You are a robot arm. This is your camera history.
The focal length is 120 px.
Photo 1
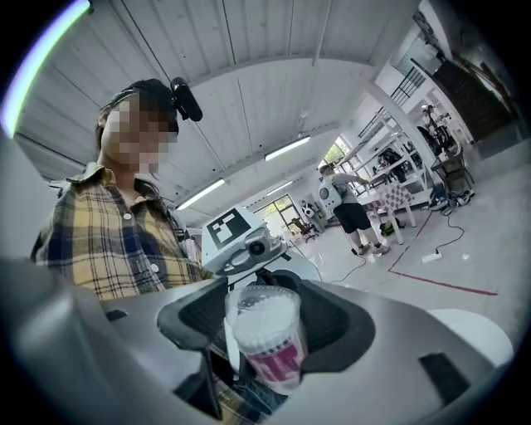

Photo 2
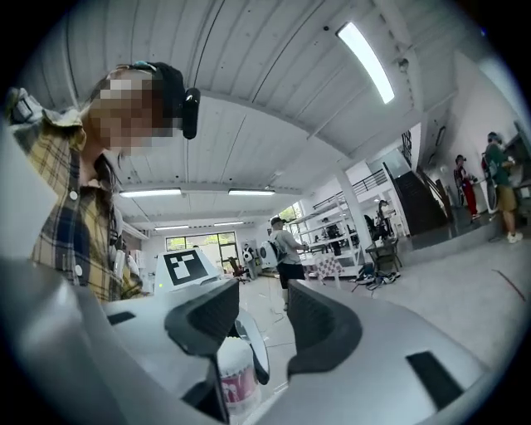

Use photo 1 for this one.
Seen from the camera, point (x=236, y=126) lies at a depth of 1.8 m.
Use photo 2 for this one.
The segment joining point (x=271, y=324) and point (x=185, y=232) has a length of 4.6 m.
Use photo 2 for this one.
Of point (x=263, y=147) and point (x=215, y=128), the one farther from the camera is point (x=263, y=147).
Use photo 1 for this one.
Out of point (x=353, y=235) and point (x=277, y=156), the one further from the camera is point (x=277, y=156).
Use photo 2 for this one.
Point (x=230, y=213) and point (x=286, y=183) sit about 2.4 m from each other.
